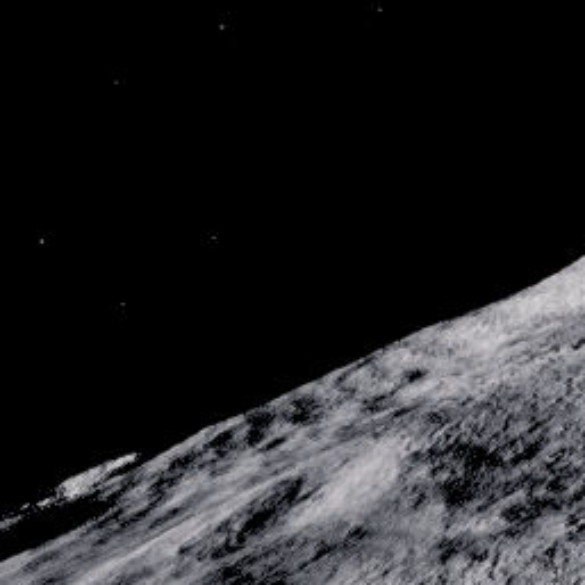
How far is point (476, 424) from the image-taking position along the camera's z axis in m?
59.2

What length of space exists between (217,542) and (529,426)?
2688 centimetres

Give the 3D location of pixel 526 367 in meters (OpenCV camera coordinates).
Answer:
(23.70, 8.14, 80.19)

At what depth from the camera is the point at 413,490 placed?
47313 millimetres

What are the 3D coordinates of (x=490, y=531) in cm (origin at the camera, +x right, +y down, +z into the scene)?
(777, 986, 3112)

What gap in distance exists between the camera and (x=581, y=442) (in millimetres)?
43063

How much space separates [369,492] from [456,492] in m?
10.4

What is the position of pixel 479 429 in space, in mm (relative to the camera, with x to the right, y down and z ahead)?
(13462, 10469, 57167)

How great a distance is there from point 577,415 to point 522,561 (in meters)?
27.0

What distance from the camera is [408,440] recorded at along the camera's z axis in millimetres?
65612

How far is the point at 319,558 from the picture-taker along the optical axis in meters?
39.0

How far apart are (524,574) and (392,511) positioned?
2128 centimetres

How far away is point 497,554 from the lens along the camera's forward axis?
88.9ft

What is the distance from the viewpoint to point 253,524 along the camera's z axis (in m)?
61.9

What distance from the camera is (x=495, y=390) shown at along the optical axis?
7283cm

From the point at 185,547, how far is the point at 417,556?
123ft

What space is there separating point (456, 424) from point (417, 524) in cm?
2503

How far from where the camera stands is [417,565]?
29.8 metres
